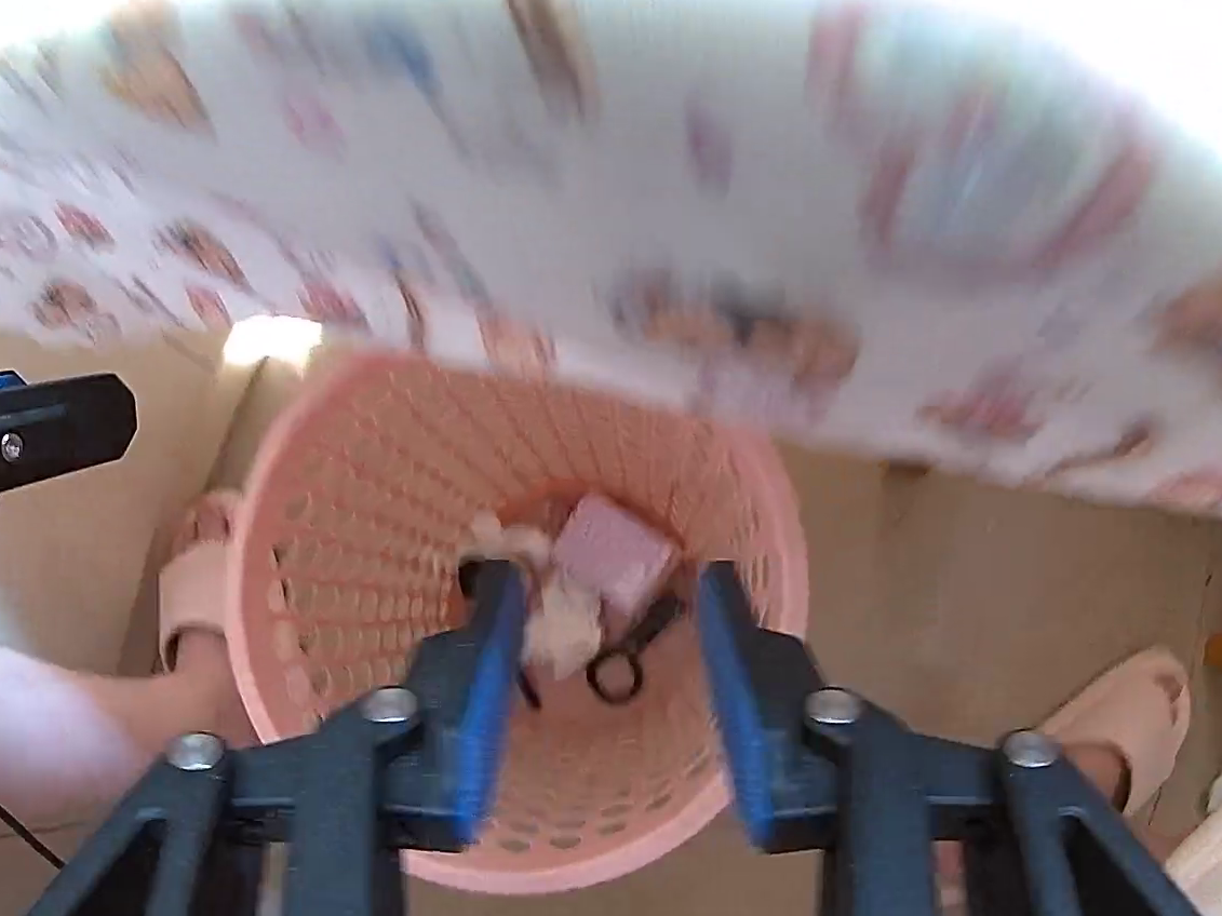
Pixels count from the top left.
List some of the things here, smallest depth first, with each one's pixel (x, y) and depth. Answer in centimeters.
- pink plastic basket: [362, 499], 32.8 cm
- pink sandal: [193, 595], 39.7 cm
- black scissors: [667, 607], 42.5 cm
- pink sponge: [601, 548], 42.6 cm

